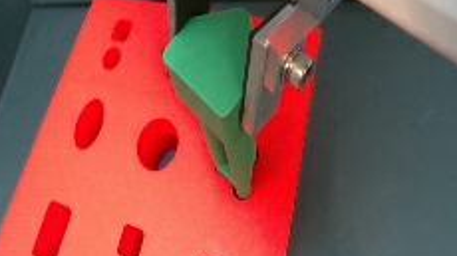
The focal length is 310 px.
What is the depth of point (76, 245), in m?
0.252
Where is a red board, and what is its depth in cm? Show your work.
Position in the image: (120, 253)
Opposite edges: (34, 145), (286, 246)
Apparent size = √((286 - 34)² + (246 - 145)²) = 271 px
Actual size ≈ 23.4 cm
Depth = focal length × actual size / apparent size = 310 × 23.4 / 271 = 26.8 cm
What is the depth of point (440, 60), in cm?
29.1
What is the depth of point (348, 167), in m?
0.278
